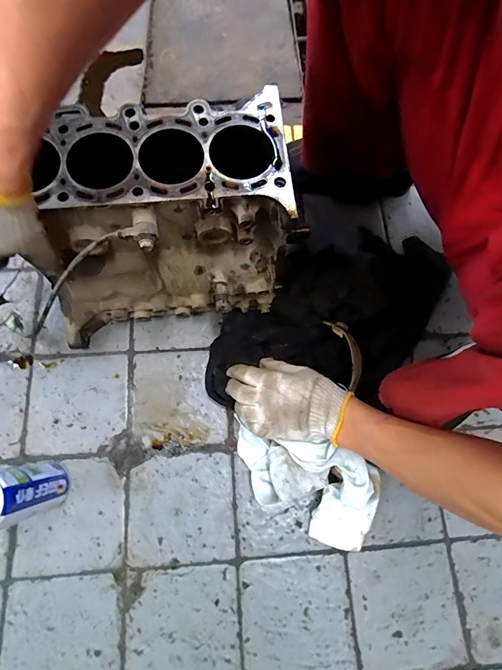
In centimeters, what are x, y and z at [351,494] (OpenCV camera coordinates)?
(13.2, 21.0, 46.1)

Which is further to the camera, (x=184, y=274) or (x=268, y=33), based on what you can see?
(x=268, y=33)

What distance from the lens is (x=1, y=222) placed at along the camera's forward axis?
0.302 meters

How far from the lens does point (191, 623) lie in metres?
0.472

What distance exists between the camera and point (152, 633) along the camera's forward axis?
1.520ft

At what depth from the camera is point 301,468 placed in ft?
1.646

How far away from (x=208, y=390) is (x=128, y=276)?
8.12 inches

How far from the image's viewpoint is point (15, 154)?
266 millimetres

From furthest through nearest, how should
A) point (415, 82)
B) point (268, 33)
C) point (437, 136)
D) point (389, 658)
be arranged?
point (268, 33) > point (389, 658) > point (437, 136) > point (415, 82)

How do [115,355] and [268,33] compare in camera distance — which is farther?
[268,33]

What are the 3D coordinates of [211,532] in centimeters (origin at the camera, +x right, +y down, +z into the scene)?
(-5.6, 28.2, 50.2)

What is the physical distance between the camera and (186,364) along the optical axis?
1.870ft

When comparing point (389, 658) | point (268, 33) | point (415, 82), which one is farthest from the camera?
point (268, 33)

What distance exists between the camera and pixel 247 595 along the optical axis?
0.482 metres

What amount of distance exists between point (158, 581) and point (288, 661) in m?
0.199

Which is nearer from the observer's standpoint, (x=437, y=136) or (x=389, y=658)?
(x=437, y=136)

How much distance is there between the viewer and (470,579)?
505 mm

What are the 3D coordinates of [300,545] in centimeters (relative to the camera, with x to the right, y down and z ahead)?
(7.1, 30.2, 50.4)

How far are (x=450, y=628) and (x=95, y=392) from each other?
61.1 cm

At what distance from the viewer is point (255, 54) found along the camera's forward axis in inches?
31.21

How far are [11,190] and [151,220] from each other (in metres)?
0.134

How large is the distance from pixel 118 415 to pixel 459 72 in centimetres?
58.6

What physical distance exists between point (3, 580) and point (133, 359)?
33.8 centimetres
